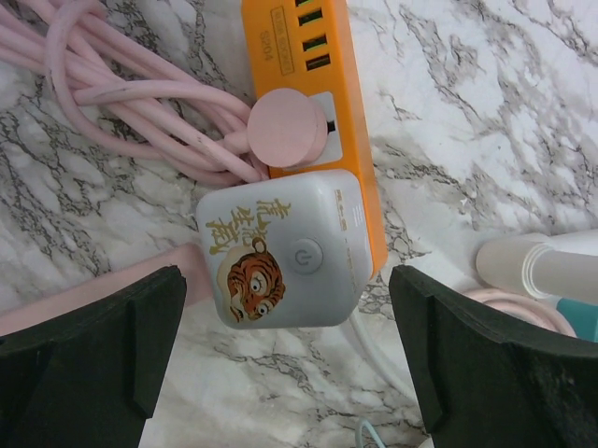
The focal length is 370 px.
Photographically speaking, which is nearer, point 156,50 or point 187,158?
point 187,158

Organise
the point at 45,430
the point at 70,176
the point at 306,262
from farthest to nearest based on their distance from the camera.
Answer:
the point at 70,176 → the point at 306,262 → the point at 45,430

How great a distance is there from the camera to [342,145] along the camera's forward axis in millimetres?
178

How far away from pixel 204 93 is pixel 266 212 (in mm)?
72

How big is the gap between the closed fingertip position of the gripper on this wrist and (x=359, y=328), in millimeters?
109

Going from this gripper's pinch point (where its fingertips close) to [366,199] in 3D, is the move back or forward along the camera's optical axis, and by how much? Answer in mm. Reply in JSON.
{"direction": "forward", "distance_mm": 30}

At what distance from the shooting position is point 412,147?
24.4 cm

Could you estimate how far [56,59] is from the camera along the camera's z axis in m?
0.149

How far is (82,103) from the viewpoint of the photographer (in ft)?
0.519

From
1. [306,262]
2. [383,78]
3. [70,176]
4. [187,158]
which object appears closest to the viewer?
[306,262]

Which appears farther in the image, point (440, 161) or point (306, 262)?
point (440, 161)

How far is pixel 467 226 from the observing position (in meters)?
0.257

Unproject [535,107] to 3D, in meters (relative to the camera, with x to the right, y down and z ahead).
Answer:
(0.174, -0.088, 0.270)

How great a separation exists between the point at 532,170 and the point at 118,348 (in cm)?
29.0

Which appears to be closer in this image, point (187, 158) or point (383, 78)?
point (187, 158)

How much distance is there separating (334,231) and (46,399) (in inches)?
3.51

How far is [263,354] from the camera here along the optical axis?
0.730ft

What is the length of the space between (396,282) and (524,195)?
0.607 ft

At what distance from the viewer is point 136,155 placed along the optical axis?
179mm

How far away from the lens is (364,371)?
240mm

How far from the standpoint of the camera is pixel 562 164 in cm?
27.8

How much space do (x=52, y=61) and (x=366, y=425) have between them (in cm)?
26.4

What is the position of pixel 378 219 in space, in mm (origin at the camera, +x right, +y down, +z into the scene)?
(42, -3, 200)

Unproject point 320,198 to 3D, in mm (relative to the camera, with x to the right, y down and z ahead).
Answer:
(6, -9, 126)

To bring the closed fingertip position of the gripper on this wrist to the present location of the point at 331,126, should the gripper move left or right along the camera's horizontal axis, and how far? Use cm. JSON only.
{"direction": "right", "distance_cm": 2.1}

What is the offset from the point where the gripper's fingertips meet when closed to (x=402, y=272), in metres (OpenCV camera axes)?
(0.044, -0.002, -0.012)

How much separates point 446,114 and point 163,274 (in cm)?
21.3
